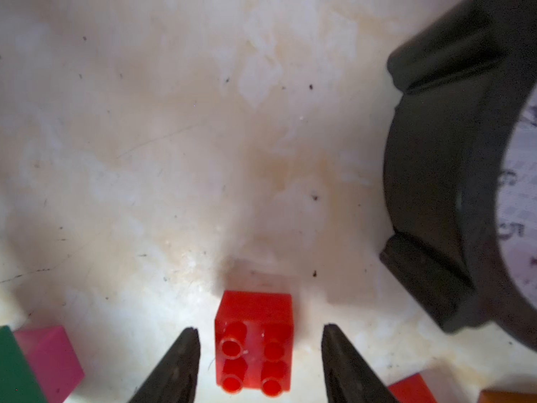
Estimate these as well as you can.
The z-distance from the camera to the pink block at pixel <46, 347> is 4.6 inches.
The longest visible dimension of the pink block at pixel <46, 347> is 1.4 inches.
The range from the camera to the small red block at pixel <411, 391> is 4.4 inches.
